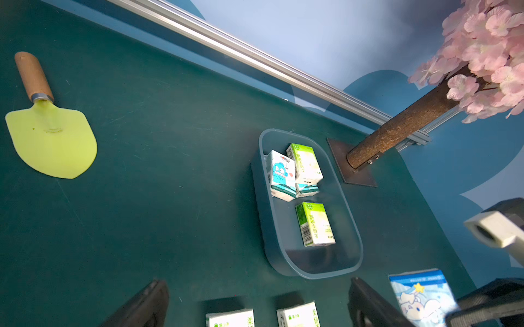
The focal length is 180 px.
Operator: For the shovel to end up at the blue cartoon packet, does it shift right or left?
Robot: Right
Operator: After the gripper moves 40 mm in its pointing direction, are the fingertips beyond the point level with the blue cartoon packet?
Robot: No
